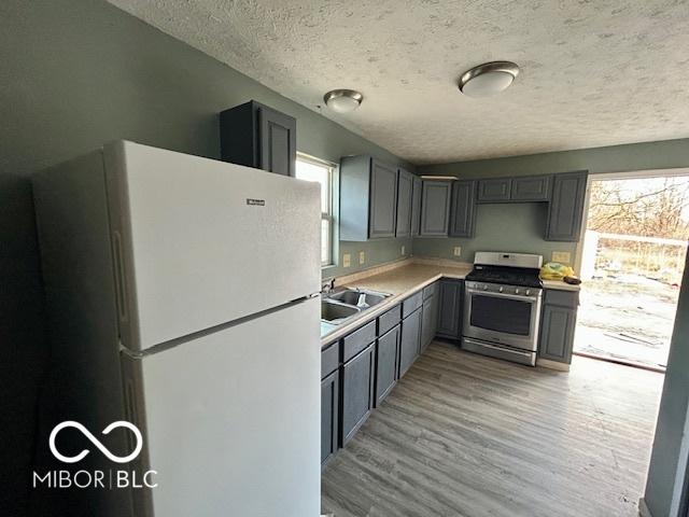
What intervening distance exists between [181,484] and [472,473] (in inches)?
66.0

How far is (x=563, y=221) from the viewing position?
119 inches

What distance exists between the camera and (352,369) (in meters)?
1.76

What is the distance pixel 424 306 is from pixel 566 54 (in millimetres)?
2212

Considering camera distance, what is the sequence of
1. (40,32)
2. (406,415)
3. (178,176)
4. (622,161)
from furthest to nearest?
1. (622,161)
2. (406,415)
3. (40,32)
4. (178,176)

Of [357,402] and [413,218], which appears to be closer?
[357,402]

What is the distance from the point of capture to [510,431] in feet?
6.61

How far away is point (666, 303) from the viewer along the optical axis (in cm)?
373

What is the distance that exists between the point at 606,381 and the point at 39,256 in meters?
4.16

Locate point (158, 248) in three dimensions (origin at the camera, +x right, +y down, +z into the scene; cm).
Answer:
(-43, -2, 64)

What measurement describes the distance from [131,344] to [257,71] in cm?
163

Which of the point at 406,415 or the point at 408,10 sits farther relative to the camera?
the point at 406,415

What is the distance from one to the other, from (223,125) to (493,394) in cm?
292

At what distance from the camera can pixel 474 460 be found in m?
1.76

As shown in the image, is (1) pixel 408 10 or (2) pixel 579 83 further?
(2) pixel 579 83

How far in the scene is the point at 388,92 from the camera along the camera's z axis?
186cm

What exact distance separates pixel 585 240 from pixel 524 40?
9.08ft

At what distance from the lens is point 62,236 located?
86 cm

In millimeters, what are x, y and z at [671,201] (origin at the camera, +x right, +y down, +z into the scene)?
(3532, -611, 2994)

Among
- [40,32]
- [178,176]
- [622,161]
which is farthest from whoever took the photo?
[622,161]

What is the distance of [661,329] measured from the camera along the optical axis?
11.9 feet

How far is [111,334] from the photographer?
69 cm

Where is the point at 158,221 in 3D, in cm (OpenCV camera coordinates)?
(-42, -8, 63)
